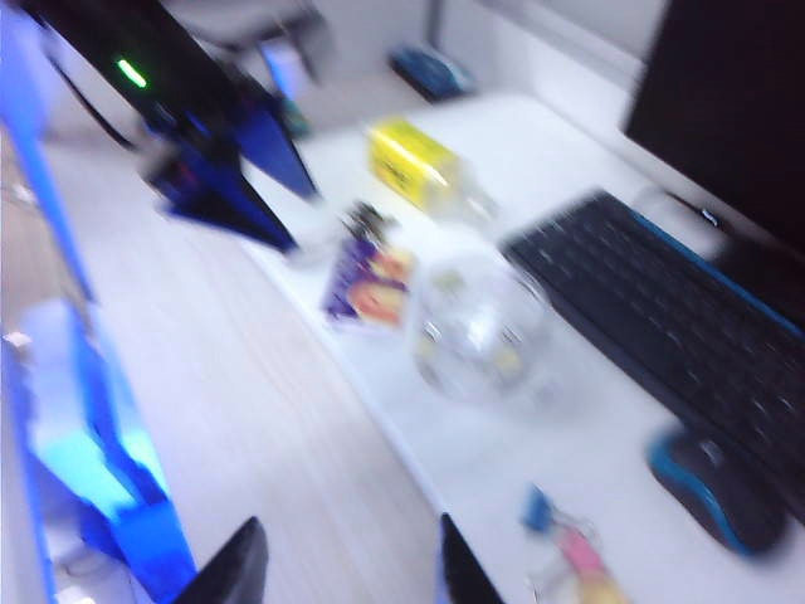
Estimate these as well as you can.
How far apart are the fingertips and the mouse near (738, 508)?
14.4 in

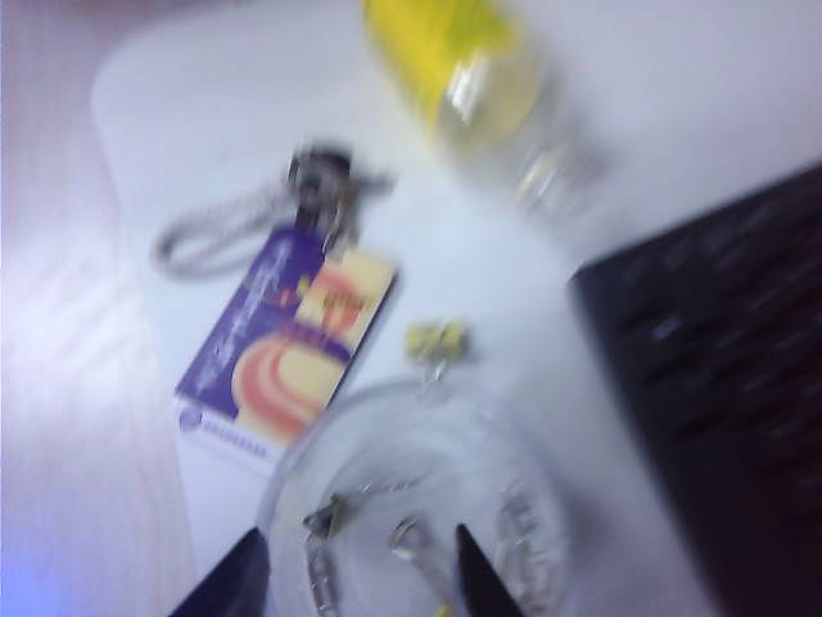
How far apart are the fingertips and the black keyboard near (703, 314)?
7.6 in

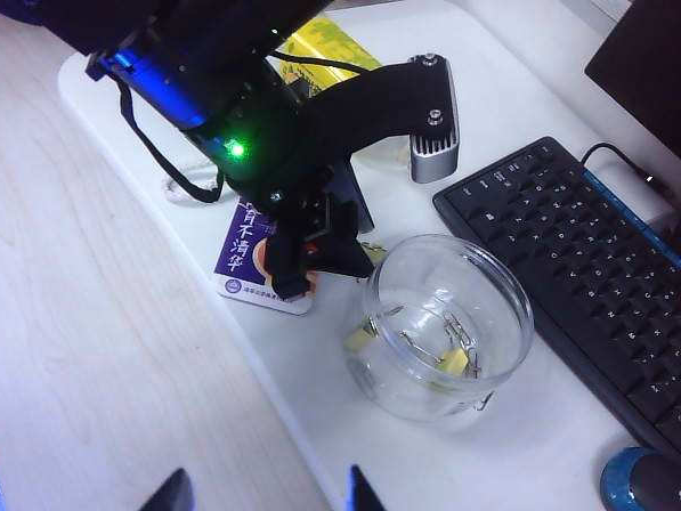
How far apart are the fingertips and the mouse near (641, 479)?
11.7 in

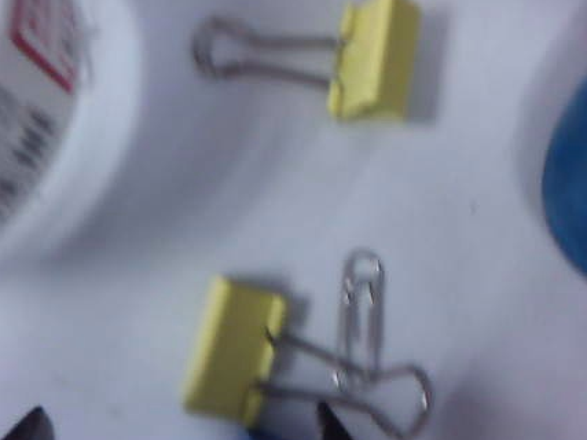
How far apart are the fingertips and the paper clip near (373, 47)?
3.1 in

